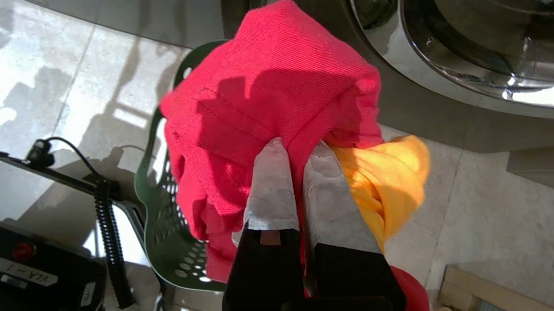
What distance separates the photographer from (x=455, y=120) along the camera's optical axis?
653 millimetres

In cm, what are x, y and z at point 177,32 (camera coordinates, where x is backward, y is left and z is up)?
(-71.0, 22.8, 28.2)

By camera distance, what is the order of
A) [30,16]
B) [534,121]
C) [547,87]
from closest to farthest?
[547,87] < [534,121] < [30,16]

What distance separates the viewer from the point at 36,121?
0.739m

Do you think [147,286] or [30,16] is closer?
[147,286]

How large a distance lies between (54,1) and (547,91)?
966 millimetres

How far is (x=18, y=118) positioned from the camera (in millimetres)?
735

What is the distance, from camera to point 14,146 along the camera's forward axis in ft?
2.390

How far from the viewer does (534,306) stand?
0.574 metres

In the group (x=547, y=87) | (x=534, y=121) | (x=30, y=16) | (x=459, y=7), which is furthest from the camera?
(x=30, y=16)

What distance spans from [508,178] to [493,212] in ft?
0.330

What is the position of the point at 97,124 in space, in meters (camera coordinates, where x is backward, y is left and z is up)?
(-0.755, 0.444, 0.078)

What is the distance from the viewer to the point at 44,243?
1.612 feet

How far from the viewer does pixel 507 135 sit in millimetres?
671

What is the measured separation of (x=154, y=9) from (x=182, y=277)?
518mm

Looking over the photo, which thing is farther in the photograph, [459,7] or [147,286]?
[147,286]

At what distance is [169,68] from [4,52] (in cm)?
40.2

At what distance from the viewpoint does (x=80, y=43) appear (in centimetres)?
77.0

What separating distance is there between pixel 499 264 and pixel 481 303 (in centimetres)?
22.3

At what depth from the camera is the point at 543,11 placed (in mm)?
337

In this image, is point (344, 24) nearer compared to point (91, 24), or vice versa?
point (344, 24)

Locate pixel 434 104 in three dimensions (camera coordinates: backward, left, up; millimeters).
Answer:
(-606, -299, 97)

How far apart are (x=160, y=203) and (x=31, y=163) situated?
0.245 m
